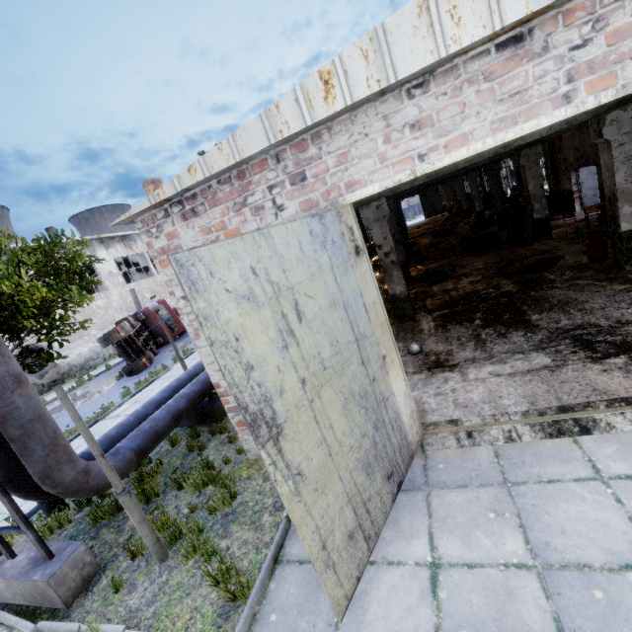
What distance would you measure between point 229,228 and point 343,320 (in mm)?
2458

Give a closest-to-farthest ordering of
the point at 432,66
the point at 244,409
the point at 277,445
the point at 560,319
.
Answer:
1. the point at 244,409
2. the point at 277,445
3. the point at 432,66
4. the point at 560,319

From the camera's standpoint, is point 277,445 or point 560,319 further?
point 560,319

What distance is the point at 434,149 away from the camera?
3.89 meters

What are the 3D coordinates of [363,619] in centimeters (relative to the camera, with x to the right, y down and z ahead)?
(49, 310, 322)

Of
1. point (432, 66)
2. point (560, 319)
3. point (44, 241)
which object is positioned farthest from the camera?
point (560, 319)

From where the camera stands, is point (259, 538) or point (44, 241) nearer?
point (259, 538)

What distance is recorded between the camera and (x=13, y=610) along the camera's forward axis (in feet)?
16.1

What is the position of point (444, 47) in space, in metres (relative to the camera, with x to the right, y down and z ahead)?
(1.37, -2.85, 3.36)

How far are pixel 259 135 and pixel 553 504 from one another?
5.71 metres

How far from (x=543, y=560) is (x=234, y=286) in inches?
159

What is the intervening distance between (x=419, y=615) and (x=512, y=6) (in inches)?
239

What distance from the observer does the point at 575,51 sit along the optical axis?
3.29 metres

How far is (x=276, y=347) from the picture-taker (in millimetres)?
2932

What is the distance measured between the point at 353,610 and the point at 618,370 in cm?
529

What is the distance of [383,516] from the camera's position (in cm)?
398

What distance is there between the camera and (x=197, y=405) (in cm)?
805

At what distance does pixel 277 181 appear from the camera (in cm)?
450

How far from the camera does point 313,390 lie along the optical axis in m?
3.26

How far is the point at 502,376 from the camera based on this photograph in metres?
5.96

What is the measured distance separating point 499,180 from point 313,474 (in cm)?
2091

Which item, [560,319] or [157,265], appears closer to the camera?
[157,265]

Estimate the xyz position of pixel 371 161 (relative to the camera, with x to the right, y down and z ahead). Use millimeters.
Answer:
(726, -2010, 4109)
